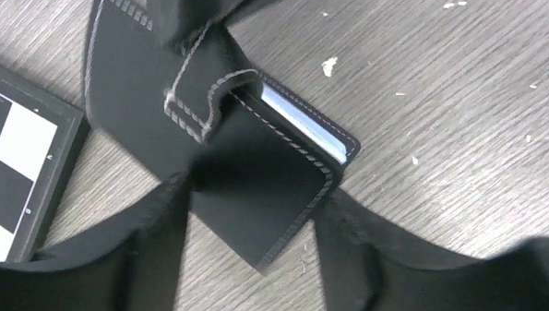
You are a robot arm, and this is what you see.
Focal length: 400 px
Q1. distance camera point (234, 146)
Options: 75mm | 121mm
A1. 121mm

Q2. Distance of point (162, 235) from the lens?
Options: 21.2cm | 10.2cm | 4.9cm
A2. 10.2cm

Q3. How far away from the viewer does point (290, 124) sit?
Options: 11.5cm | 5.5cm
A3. 11.5cm

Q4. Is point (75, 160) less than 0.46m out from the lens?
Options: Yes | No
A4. Yes

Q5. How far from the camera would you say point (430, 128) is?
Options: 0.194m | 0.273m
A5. 0.194m

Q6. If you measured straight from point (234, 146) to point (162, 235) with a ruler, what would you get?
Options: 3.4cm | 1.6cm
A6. 3.4cm

